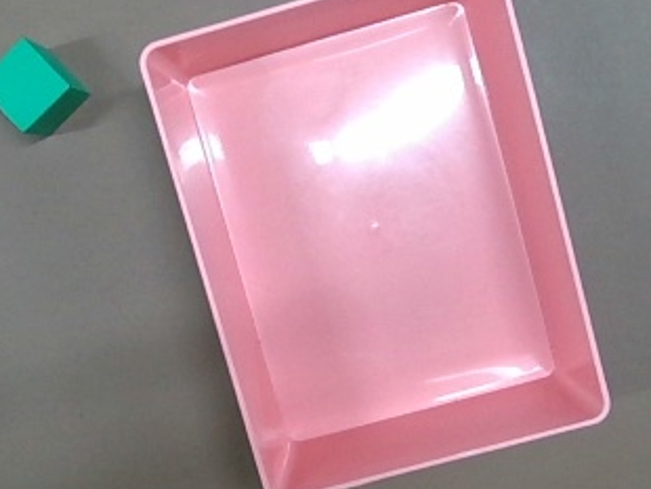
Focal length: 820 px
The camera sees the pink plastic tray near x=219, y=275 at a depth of 576 millimeters.
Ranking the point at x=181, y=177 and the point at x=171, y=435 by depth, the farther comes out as the point at x=171, y=435.
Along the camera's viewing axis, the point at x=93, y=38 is 625 millimeters out.
